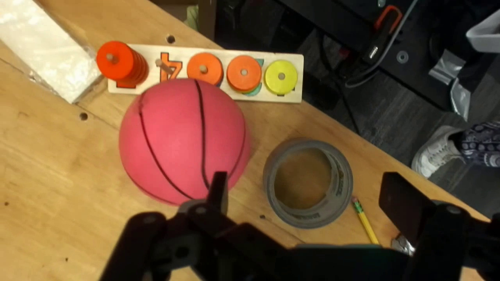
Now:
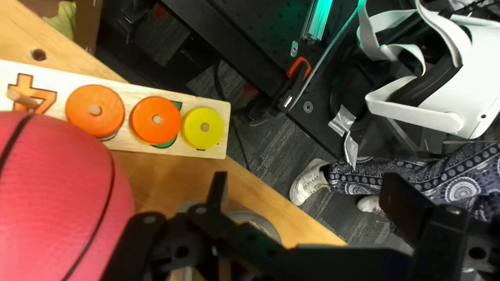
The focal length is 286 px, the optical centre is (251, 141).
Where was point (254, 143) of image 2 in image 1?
[366, 112]
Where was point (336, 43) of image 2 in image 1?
out of view
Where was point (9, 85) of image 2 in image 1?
[156, 60]
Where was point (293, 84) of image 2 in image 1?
[380, 33]
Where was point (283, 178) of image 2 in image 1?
[402, 149]
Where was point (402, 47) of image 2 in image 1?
out of view
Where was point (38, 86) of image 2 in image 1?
[171, 59]
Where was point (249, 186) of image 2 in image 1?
[326, 126]
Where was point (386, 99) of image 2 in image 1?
[494, 31]
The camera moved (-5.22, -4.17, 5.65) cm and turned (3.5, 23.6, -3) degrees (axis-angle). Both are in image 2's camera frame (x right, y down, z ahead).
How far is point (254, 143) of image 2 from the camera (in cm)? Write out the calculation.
Same point in image 1: (366, 112)
Lens distortion: small
Without the rotation = (366, 112) rotated by (-3.5, -23.6, 3) degrees = (243, 134)
Parallax in x = 243 - 254 = -11 px
Pixels from centre = 243 - 251 = -8 px
Depth = (focal length · move right - pixels from centre · move ahead) / parallax = (286 · (-5.22) - (-8) · 5.65) / (-11) = (-1492.92 - (-45.2)) / (-11) = -1447.72 / (-11) = 131.6 cm
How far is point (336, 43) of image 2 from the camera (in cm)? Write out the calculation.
Same point in image 1: out of view, so can't triangulate
Depth ≈ 49.4 cm
